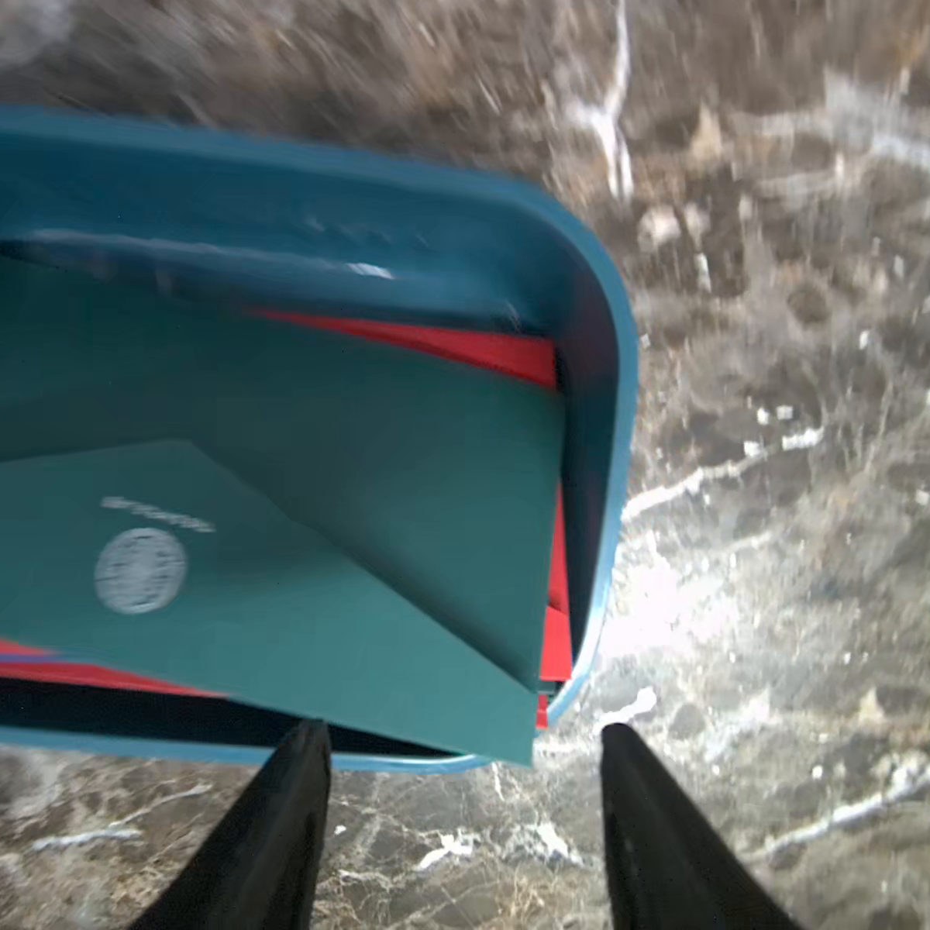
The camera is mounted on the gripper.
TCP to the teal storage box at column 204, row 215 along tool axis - 13.0 centimeters
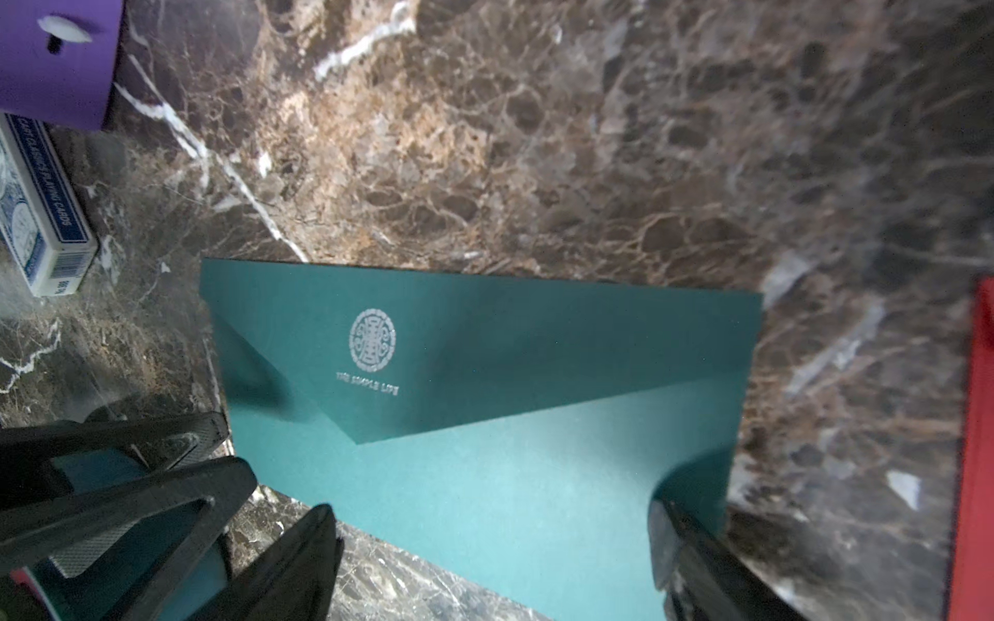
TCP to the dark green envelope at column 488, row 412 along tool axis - 2.5 centimeters
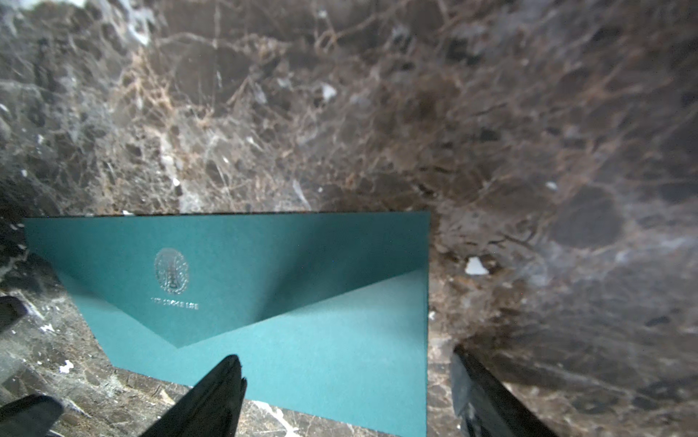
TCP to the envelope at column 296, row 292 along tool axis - 1.5 centimeters
